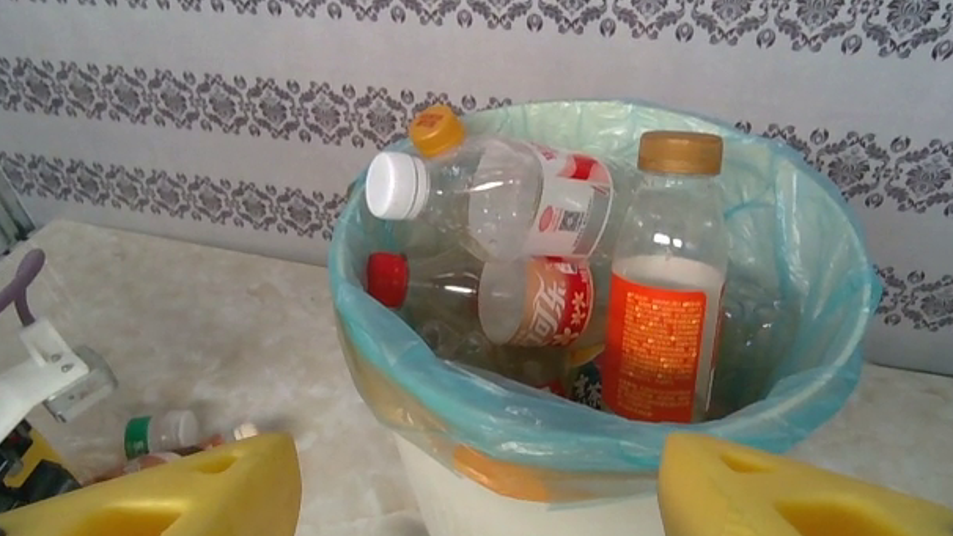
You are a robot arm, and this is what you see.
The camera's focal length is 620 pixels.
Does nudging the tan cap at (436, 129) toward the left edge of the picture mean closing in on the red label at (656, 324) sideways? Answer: no
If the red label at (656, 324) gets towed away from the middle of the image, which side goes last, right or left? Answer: left
